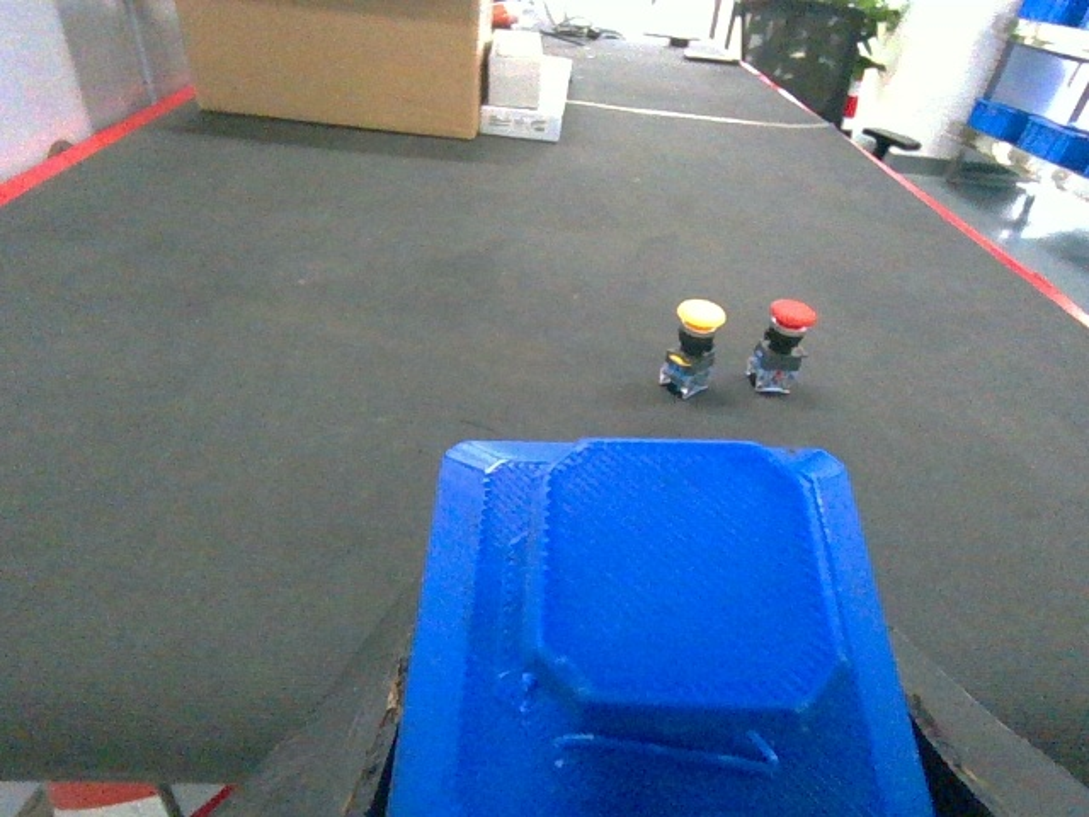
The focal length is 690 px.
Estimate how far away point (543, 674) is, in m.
0.062
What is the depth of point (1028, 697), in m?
0.399
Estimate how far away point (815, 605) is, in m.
0.068
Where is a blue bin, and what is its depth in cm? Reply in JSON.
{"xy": [652, 637], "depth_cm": 6.4}
